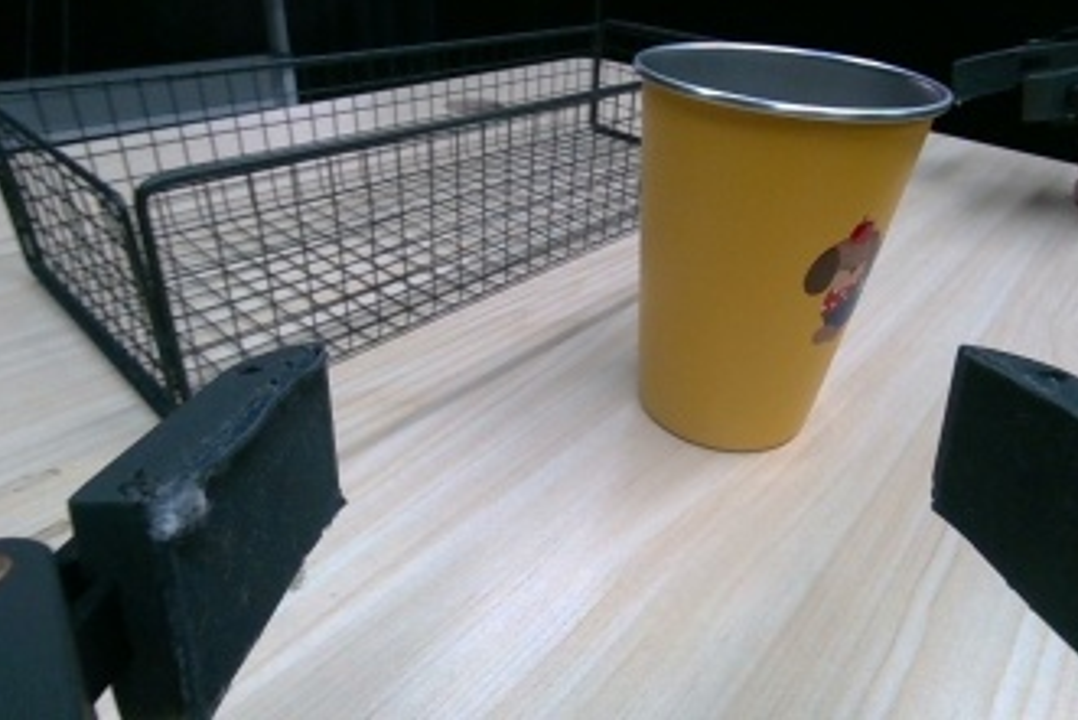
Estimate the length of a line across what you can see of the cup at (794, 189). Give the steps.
True span: about 12.4 cm
Edge pixels: (794, 50), (794, 434)
Apparent span = 434 - 50 = 384 px
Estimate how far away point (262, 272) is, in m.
0.31
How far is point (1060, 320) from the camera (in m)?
0.32
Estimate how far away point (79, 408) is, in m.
0.23
